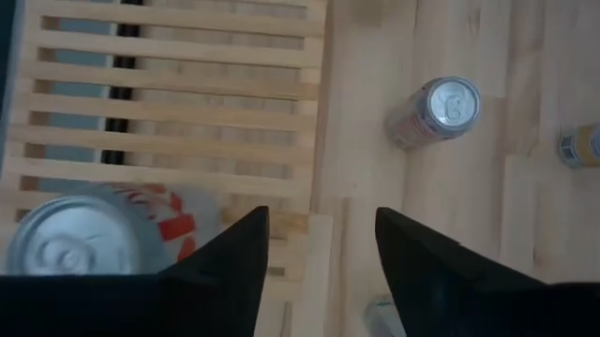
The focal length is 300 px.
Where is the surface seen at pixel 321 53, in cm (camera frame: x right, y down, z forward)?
(1.6, -9.9, 25.3)

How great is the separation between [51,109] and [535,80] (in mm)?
575

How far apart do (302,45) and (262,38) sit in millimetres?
34

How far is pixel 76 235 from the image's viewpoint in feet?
0.414

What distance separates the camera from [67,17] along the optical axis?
0.251 meters

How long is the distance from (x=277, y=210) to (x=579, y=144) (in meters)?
0.409

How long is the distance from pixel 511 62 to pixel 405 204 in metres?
0.256

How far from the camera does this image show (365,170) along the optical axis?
1.369 feet

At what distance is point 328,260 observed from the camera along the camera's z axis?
41.0cm

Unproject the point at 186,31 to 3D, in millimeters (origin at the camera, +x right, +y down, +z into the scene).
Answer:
(-98, -118, 254)

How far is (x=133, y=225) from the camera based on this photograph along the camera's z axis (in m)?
0.129

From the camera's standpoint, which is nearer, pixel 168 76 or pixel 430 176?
pixel 168 76

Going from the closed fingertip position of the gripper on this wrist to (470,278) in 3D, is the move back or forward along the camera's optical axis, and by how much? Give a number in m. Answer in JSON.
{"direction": "back", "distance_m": 0.050}

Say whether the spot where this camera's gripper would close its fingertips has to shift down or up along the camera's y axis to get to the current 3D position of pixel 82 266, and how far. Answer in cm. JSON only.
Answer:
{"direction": "down", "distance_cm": 2.0}

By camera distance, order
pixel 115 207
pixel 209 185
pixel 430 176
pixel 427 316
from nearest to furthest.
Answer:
pixel 427 316 < pixel 115 207 < pixel 209 185 < pixel 430 176

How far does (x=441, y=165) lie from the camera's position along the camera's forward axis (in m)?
0.420

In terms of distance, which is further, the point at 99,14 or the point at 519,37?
the point at 519,37

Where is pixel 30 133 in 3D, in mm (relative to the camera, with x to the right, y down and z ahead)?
(-220, -31, 243)

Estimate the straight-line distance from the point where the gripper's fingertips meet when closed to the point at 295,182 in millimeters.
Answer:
138

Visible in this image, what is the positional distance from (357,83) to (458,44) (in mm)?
158

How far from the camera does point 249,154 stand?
24.7 cm

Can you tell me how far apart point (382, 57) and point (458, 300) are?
41.8 cm

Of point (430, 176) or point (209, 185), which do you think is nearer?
point (209, 185)

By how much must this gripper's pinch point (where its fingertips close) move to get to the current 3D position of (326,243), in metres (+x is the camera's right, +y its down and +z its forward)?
(0.023, 0.079, 0.301)

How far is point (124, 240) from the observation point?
0.126 metres

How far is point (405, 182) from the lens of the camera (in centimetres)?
41.8

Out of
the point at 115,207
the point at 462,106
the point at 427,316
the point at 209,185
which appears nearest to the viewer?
the point at 427,316
